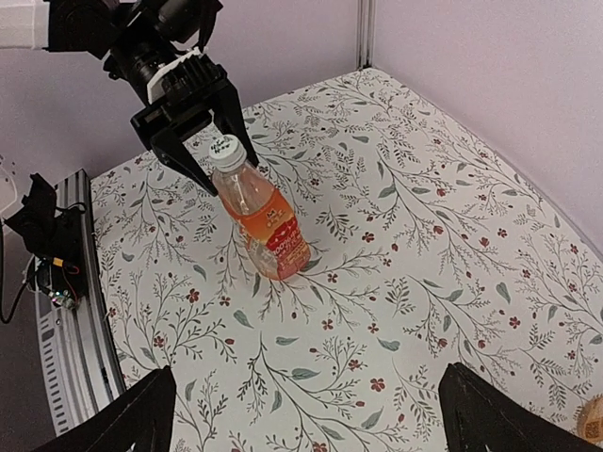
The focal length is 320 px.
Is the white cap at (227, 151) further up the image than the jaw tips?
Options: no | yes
yes
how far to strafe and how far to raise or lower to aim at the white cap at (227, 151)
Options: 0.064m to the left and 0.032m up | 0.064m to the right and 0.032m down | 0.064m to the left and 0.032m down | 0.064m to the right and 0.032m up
0.064m to the left and 0.032m up
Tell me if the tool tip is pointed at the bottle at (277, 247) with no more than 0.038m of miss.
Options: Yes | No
No
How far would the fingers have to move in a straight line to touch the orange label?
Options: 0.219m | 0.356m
0.219m
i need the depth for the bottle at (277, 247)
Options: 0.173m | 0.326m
0.326m
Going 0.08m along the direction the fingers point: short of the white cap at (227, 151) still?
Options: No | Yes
Yes
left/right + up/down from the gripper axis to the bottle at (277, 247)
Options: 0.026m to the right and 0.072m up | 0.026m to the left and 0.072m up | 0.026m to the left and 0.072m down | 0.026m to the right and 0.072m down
0.026m to the left and 0.072m down
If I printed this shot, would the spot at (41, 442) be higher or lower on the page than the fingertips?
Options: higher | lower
lower
